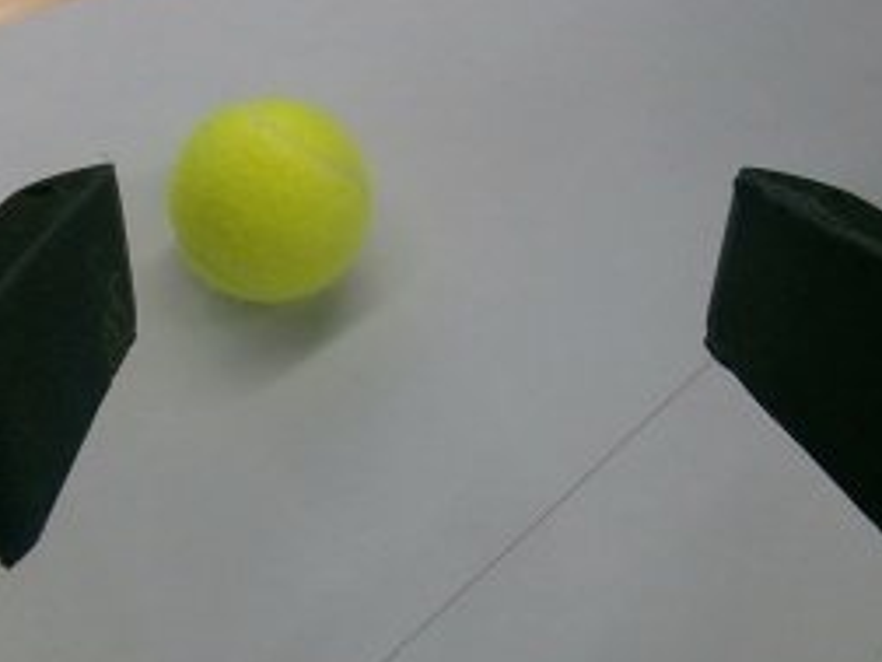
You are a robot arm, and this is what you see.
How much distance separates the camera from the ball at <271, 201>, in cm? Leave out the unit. 22.2
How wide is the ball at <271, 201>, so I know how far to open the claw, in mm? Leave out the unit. 62
